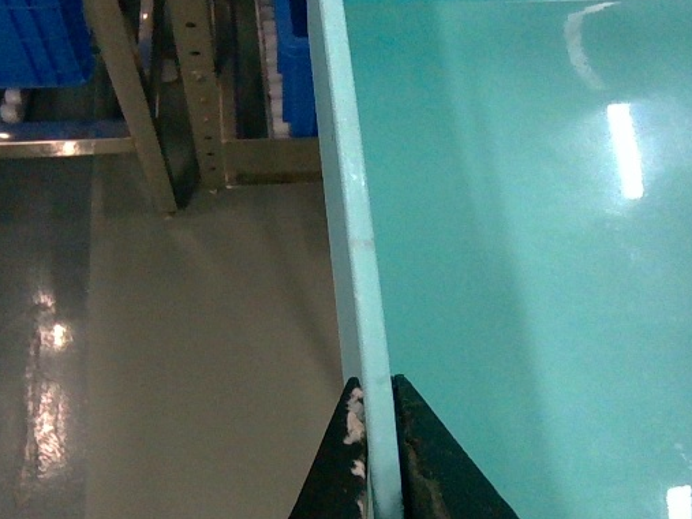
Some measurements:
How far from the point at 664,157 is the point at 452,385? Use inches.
It's about 4.6 inches.

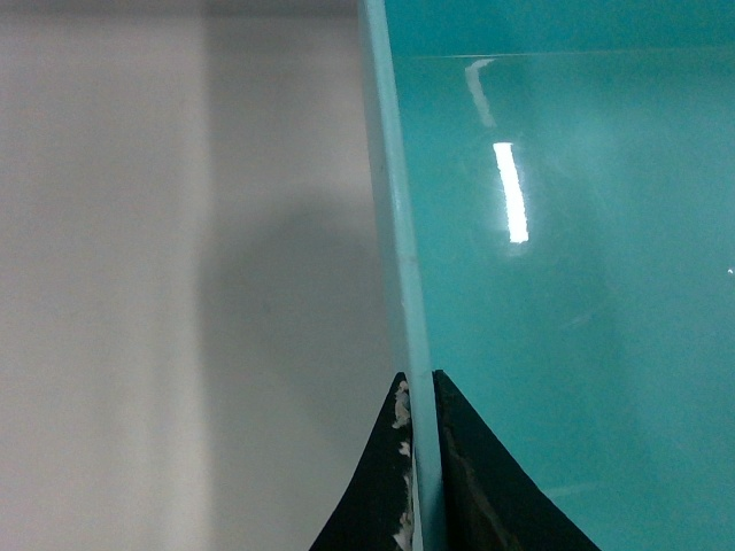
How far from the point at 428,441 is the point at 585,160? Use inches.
It's about 6.9 inches.

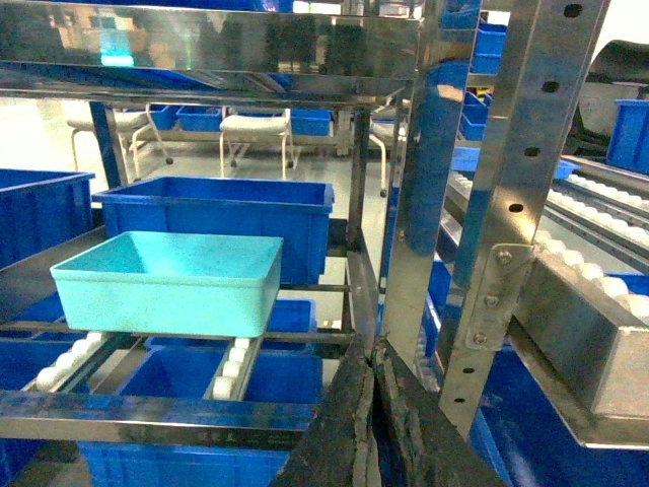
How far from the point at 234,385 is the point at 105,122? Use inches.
It's about 33.2 inches.

